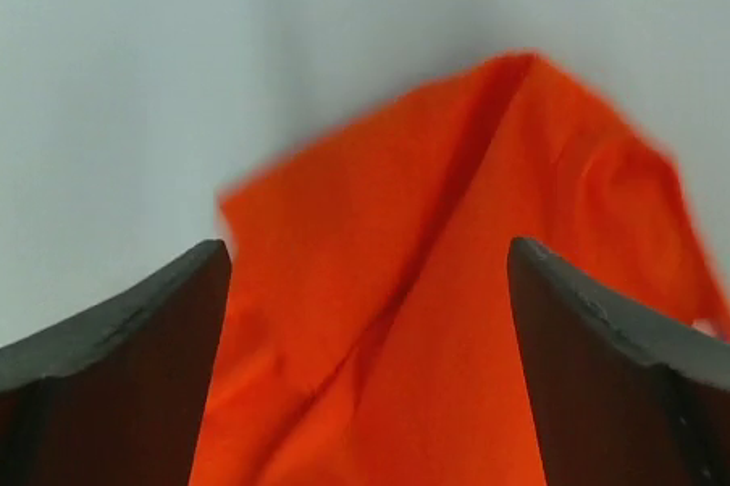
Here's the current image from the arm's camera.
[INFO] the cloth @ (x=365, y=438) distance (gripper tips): 235 millimeters
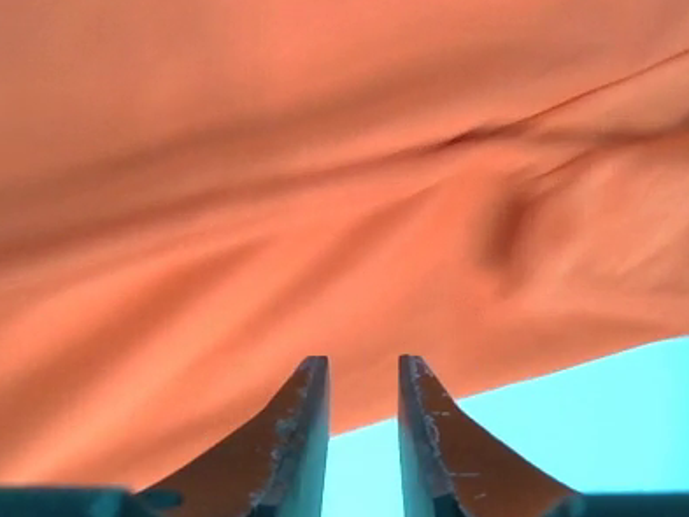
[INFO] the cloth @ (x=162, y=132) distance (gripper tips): 113 millimeters
